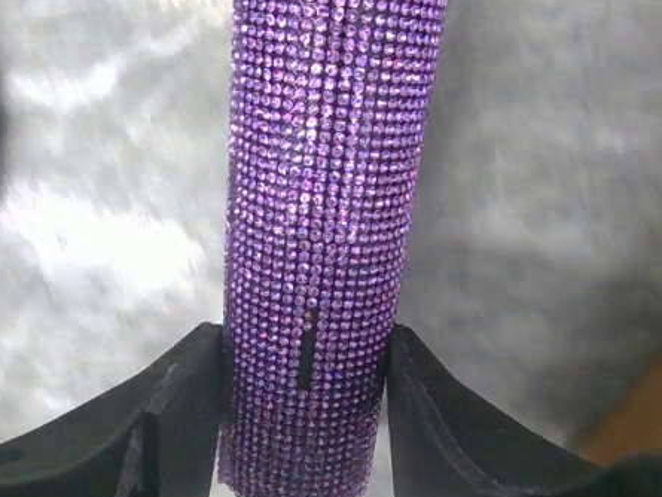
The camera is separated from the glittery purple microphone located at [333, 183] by 4.3 inches.
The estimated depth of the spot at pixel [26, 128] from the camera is 6.2 inches.
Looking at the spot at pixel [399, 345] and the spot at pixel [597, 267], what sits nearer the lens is the spot at pixel [399, 345].
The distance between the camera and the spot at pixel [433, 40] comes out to 4.4 inches.
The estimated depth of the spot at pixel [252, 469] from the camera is 5.3 inches.
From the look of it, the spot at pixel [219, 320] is 6.6 inches from the camera.
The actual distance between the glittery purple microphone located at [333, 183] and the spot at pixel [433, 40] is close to 1.2 inches.
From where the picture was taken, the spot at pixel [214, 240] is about 6.4 inches away.
